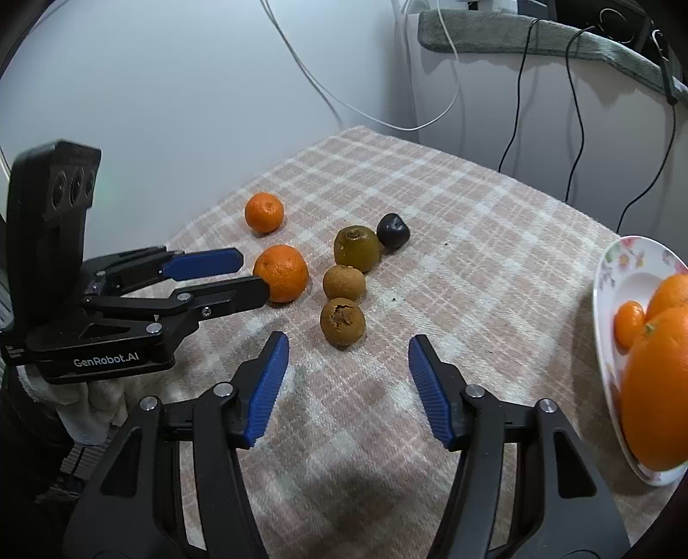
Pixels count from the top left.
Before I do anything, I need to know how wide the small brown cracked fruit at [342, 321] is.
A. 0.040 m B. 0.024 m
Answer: B
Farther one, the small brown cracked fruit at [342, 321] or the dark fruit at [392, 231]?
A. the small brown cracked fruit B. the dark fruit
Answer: B
